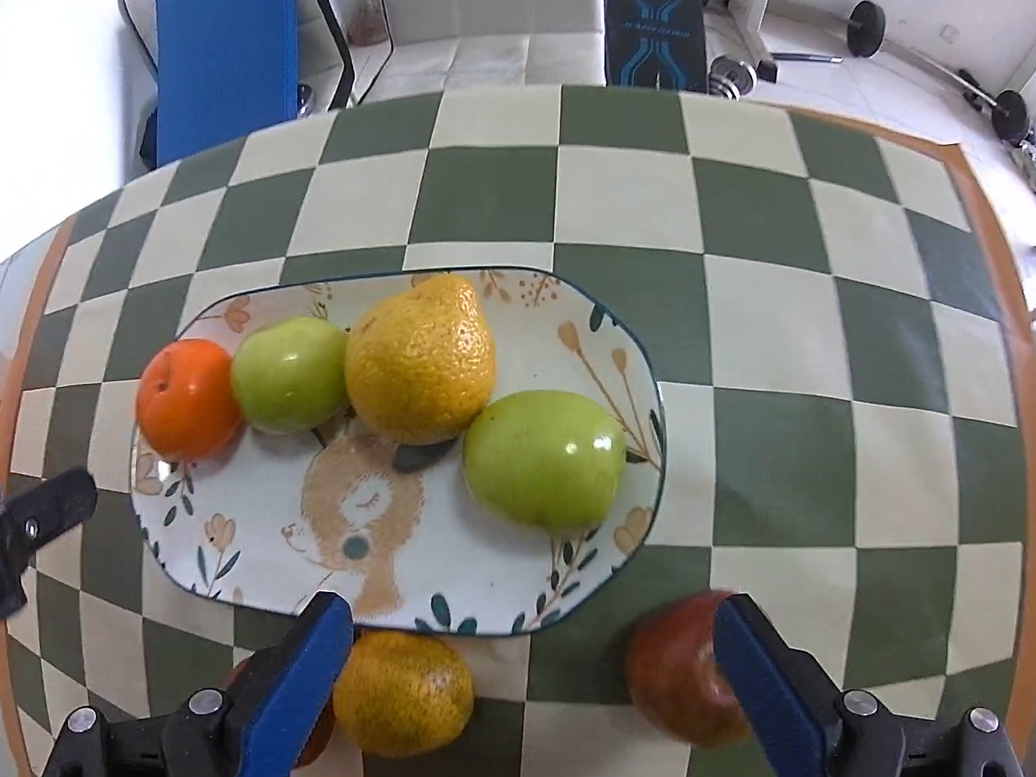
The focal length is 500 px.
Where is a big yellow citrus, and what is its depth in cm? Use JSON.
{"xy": [419, 358], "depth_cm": 16.5}
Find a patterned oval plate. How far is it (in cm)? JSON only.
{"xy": [279, 553], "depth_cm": 21.3}
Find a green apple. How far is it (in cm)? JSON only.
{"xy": [288, 374], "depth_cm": 18.0}
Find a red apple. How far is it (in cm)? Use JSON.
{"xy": [683, 677], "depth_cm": 15.5}
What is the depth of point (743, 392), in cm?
21.9
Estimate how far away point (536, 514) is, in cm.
16.9
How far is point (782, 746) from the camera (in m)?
0.070
